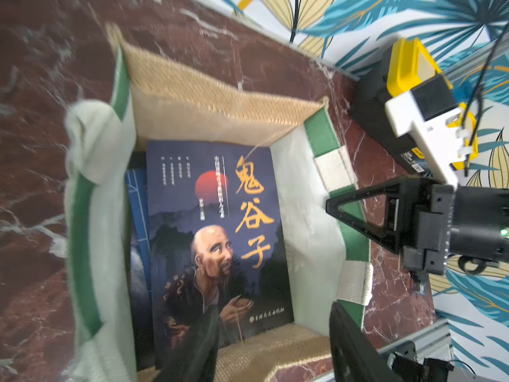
- Planning a pinch grasp: is the dark book at (216, 232) narrower than the 32 centimeters finger gap?
(A) Yes
(B) No
- (A)
